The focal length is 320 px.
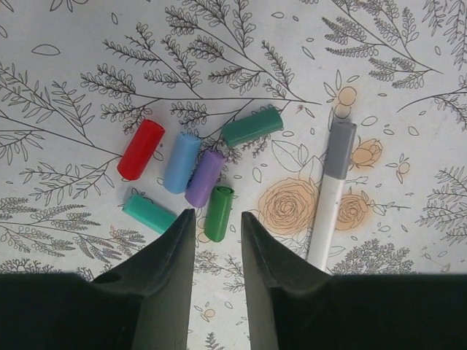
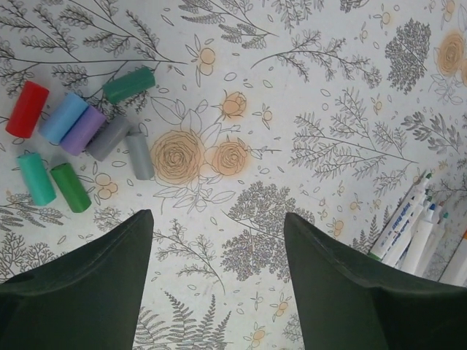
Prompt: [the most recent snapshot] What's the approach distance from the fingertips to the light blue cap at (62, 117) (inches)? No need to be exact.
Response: 2 inches

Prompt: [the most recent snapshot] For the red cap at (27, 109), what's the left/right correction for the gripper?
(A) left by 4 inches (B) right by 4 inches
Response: A

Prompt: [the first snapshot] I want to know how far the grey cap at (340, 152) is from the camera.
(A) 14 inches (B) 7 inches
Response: B

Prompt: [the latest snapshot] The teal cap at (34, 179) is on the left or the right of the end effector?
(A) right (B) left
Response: B

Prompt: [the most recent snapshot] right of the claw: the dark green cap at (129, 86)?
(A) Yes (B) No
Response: B

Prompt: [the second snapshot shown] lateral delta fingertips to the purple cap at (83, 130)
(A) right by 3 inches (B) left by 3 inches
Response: B

